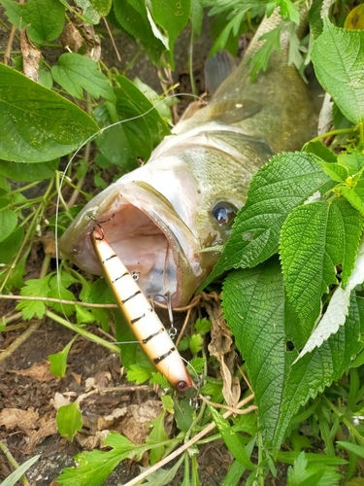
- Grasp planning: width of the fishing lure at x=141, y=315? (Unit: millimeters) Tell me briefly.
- The fishing lure at x=141, y=315 is roughly 18 mm across.
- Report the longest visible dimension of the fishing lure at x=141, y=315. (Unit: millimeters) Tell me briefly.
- The longest visible dimension of the fishing lure at x=141, y=315 is 118 mm.
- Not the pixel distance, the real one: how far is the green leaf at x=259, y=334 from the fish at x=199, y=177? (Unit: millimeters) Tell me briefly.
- The distance of the green leaf at x=259, y=334 from the fish at x=199, y=177 is about 125 mm.
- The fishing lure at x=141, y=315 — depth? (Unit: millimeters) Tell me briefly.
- The distance from the camera to the fishing lure at x=141, y=315 is 440 mm.
